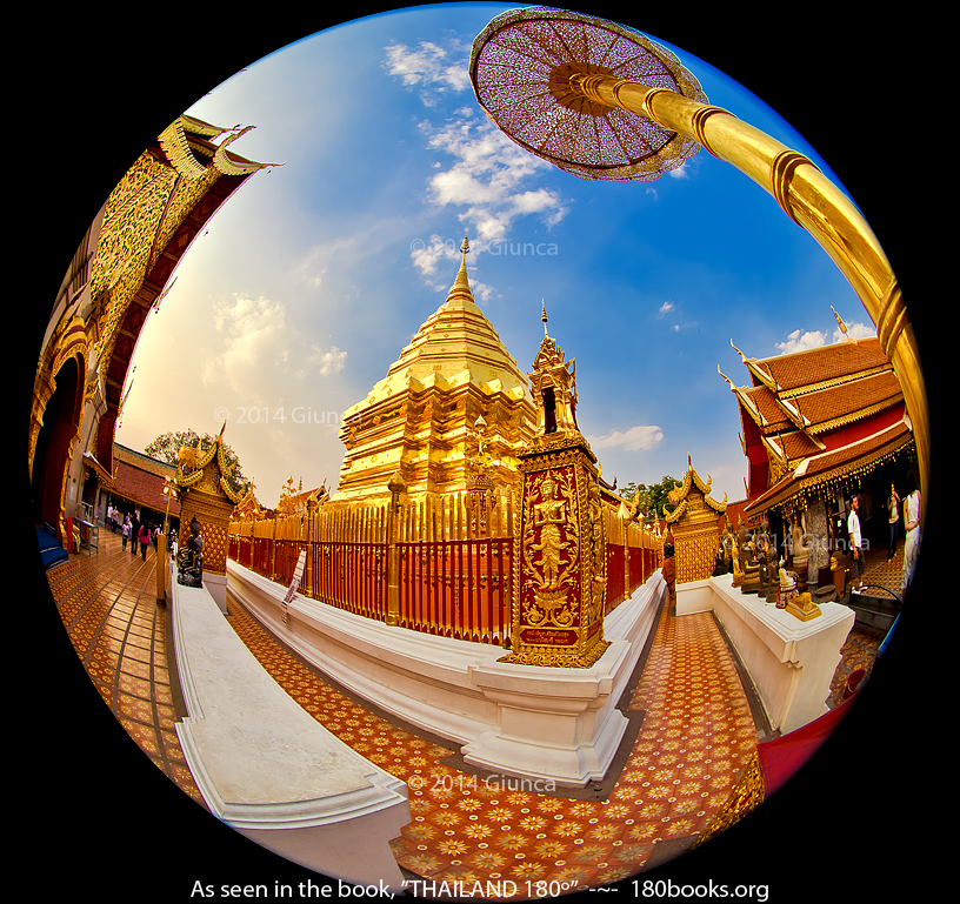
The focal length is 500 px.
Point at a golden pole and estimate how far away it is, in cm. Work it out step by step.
Position in the image: (802, 211)
Endpoints: (580, 73), (930, 471)
Size in the image = √((930 − 580)² + (471 − 73)²) = 530 px
Actual size ≈ 414.1 cm
Depth = focal length × actual size / size in the image = 500 × 414.1 / 530 = 390.7 cm
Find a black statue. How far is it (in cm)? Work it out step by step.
Position in the image: (191, 558)
Endpoints: (188, 586), (195, 519)
Size in the image = √((195 − 188)² + (586 − 519)²) = 67 px
Actual size ≈ 63.4 cm
Depth = focal length × actual size / size in the image = 500 × 63.4 / 67 = 473.1 cm
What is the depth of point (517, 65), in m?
5.079
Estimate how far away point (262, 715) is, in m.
4.007
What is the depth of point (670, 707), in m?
3.925
